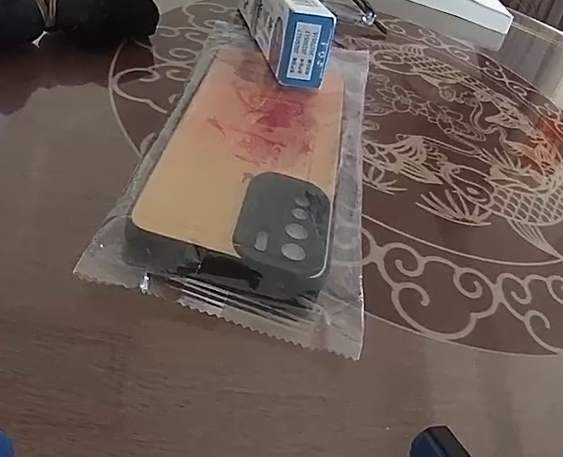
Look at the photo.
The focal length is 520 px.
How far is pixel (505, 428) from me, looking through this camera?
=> 6.4 inches
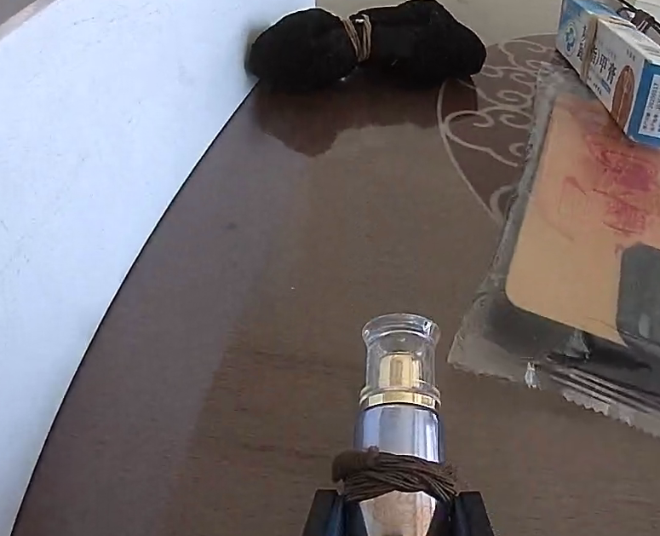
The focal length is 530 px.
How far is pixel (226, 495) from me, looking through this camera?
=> 5.0 inches
